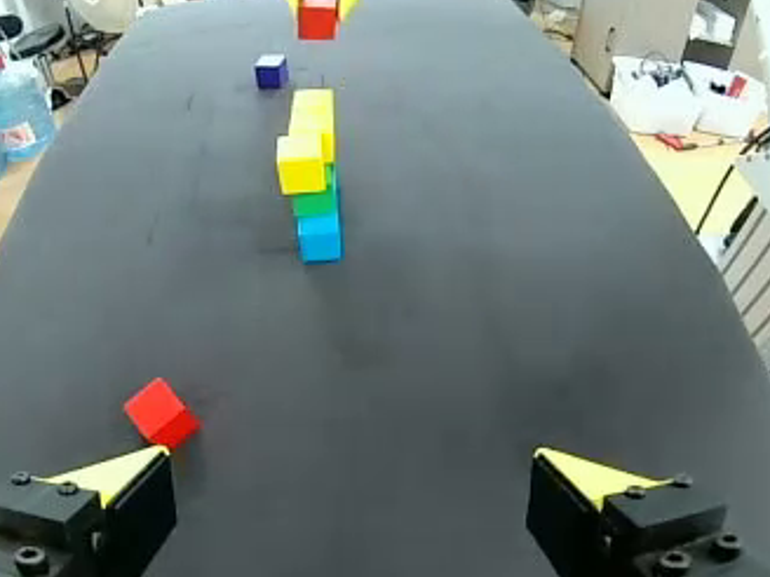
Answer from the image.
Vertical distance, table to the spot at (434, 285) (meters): 0.000
